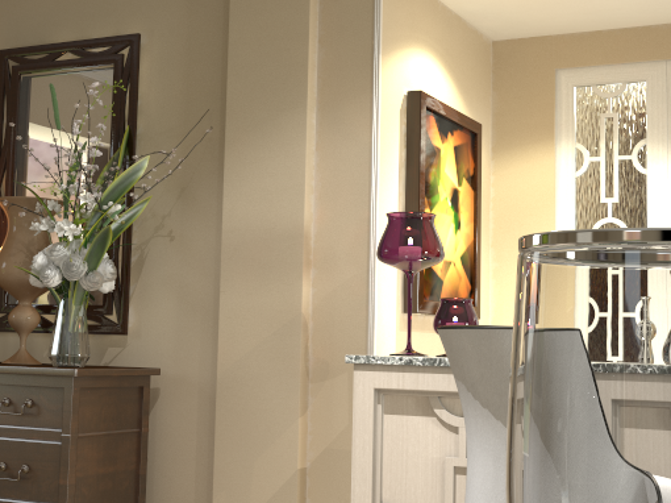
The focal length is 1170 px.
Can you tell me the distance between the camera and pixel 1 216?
3991mm

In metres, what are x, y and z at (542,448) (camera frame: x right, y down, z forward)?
(0.17, 0.16, 0.98)

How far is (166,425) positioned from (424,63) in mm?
1429

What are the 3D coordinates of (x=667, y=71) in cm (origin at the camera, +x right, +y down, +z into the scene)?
(118, -64, 418)

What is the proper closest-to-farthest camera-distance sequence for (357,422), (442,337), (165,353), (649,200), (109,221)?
(442,337)
(357,422)
(109,221)
(165,353)
(649,200)

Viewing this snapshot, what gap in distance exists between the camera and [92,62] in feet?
12.7

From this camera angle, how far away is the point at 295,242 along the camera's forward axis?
3.46m

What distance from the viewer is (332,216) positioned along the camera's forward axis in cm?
348

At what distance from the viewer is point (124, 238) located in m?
3.76

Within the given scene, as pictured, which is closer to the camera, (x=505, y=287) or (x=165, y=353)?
(x=165, y=353)

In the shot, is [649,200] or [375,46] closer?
[375,46]

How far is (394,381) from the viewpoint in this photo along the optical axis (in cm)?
288

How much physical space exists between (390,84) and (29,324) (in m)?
1.36

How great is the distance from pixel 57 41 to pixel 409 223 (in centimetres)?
161

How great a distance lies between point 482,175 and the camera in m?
4.32

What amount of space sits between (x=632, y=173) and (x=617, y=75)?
0.36 m

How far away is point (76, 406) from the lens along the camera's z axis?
3.30 metres

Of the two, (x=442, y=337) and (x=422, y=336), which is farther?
(x=422, y=336)

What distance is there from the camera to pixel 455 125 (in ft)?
12.9

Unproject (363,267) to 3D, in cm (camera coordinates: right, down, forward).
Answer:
(8, 5, 342)

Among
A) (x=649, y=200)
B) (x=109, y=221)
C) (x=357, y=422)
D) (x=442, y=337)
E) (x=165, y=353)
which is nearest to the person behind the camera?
(x=442, y=337)

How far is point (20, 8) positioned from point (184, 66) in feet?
2.48

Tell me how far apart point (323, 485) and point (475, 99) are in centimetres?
160
